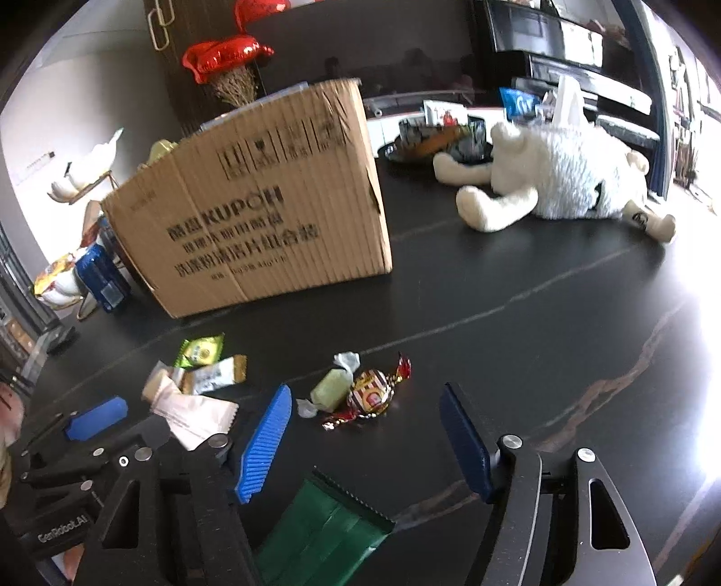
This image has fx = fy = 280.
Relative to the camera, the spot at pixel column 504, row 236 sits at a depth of 23.8 cm.
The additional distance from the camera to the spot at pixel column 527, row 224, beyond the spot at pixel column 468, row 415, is 16.0 cm.
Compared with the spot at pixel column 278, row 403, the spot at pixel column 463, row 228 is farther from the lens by 15.5 cm.
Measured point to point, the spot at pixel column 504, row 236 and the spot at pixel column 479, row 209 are 3.9 cm apart.
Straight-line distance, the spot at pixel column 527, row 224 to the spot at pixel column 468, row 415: 24.4 cm.
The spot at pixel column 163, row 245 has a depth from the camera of 18.1 cm.
